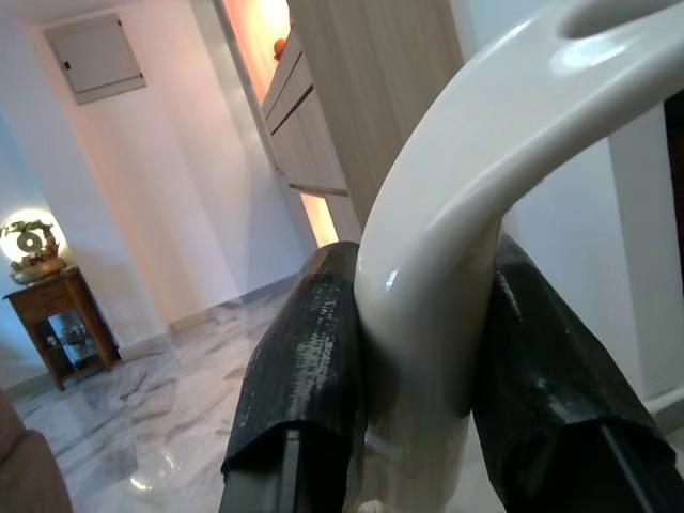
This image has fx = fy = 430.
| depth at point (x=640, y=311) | 38.9 in |
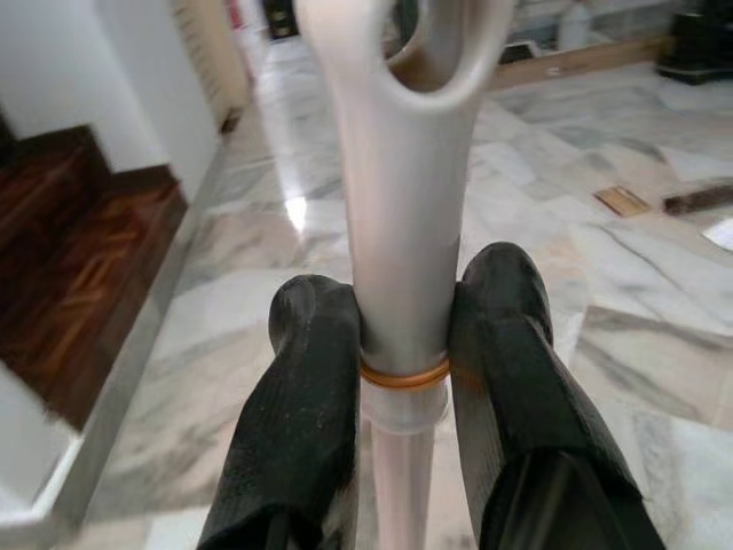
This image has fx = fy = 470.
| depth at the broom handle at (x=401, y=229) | 3.0 in |
